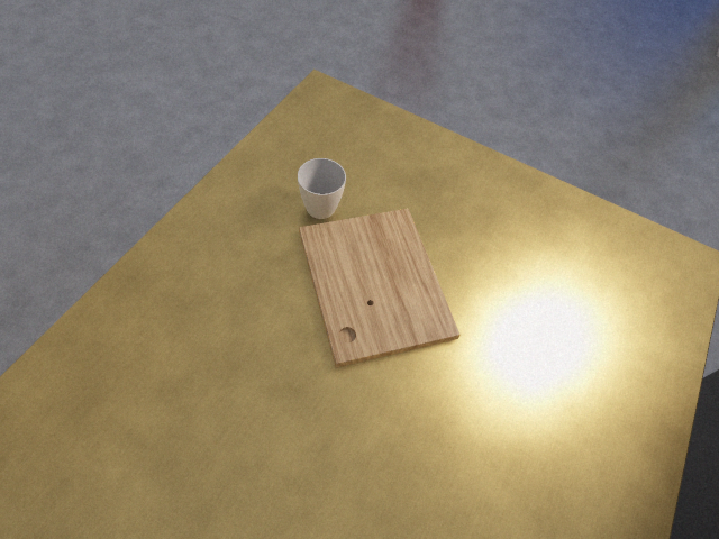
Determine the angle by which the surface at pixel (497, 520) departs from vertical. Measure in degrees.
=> 90°
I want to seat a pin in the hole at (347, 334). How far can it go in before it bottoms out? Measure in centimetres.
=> 0.6cm
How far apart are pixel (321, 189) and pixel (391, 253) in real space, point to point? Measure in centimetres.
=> 12.6cm
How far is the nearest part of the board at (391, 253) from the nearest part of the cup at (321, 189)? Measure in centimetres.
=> 1.1cm
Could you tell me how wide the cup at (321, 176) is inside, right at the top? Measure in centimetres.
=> 5.4cm
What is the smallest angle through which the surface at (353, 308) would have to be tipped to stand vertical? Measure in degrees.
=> 90°
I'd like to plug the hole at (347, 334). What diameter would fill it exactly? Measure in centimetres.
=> 1.9cm
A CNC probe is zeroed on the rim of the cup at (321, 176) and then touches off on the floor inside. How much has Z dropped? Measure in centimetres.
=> 5.3cm
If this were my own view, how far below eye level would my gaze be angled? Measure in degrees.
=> 58°
